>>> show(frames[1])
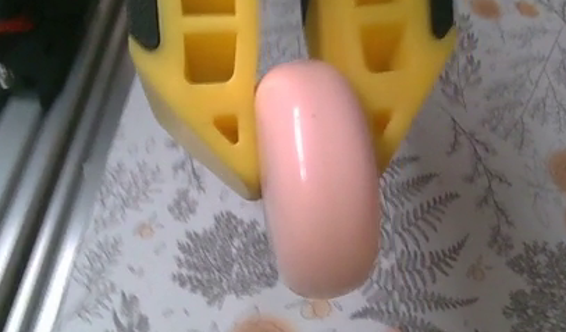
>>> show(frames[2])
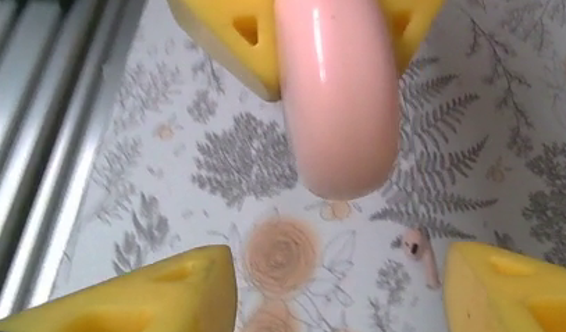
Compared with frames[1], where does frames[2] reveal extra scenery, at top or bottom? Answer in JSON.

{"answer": "bottom"}

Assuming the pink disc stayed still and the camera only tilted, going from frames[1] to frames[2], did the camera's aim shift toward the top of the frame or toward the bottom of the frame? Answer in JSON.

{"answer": "toward the bottom of the frame"}

